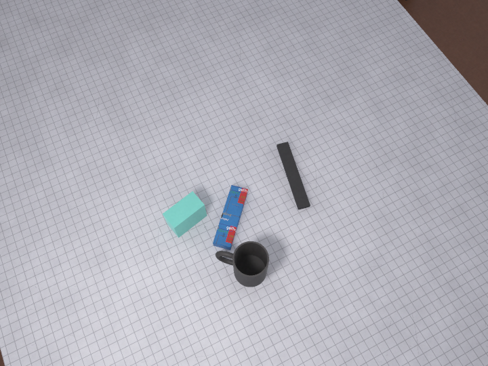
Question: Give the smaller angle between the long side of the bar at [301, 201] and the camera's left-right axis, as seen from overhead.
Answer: 75 deg

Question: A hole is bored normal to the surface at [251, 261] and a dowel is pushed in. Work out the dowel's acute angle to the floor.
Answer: 90 deg

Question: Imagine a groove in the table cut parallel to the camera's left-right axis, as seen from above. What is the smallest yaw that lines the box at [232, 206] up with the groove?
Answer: 74 deg

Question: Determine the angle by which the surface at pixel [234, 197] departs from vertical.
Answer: 90 deg

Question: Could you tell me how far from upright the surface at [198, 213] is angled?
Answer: 1 deg

